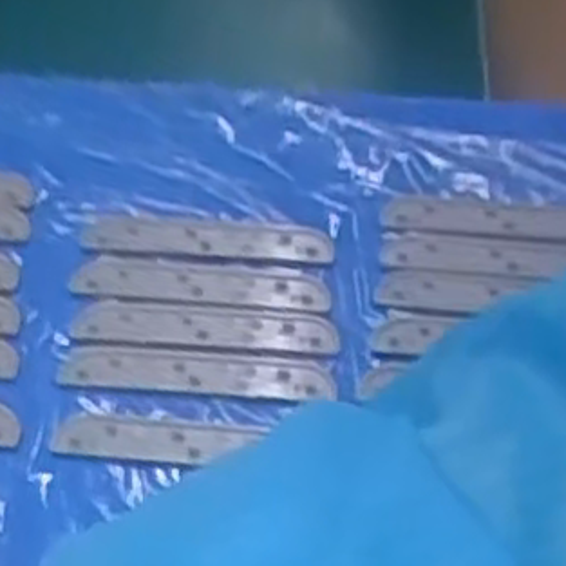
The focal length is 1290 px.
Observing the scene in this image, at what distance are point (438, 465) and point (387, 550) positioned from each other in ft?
0.080

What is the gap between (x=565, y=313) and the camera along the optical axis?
0.251 m

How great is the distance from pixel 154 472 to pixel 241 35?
719 millimetres

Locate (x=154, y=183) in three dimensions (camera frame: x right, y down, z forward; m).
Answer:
(-0.042, -0.033, 0.426)

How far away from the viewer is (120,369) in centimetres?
36.9

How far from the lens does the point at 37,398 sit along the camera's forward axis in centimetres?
36.0

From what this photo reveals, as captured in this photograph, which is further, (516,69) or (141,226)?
(516,69)

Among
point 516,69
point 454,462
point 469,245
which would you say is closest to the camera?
point 454,462

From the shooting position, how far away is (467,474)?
0.782 feet

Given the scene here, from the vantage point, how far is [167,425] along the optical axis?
0.353 m

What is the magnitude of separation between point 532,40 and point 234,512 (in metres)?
0.710

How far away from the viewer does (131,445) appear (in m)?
0.349

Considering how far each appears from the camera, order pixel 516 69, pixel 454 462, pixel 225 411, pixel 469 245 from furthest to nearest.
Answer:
1. pixel 516 69
2. pixel 469 245
3. pixel 225 411
4. pixel 454 462

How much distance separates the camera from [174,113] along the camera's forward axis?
44.5cm

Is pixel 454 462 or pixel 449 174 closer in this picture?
pixel 454 462

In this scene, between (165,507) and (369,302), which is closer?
(165,507)

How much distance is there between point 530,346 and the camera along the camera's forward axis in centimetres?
25.3

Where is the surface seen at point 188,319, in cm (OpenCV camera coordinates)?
(-2.8, 1.1, 38.0)

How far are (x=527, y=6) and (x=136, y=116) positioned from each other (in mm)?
464

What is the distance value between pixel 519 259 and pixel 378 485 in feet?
0.557

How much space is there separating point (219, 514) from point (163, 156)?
214mm

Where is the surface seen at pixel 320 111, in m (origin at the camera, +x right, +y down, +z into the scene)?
(0.013, -0.057, 0.436)

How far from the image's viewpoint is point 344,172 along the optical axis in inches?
16.66
